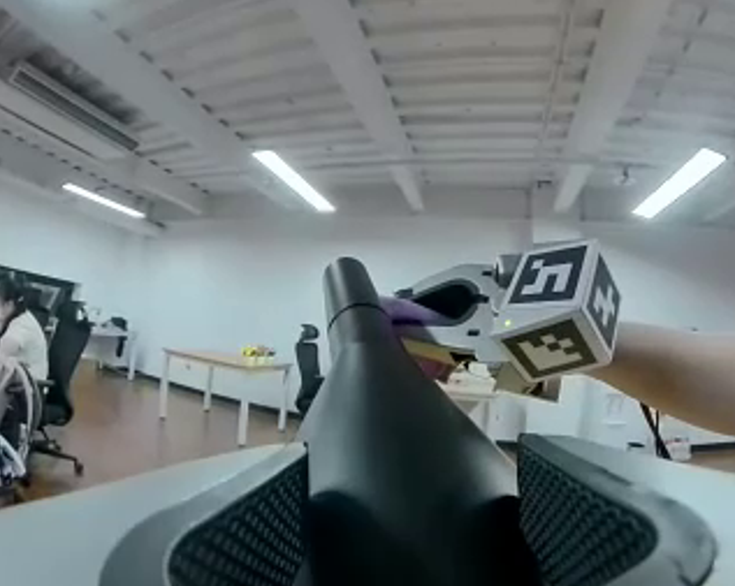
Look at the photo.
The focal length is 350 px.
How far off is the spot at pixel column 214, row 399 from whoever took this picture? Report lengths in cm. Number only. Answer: 426
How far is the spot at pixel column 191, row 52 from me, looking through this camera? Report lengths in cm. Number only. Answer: 207
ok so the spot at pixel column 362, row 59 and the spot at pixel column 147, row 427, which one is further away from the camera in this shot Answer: spot at pixel column 147, row 427
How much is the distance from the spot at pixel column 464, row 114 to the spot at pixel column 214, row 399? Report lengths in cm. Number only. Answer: 423
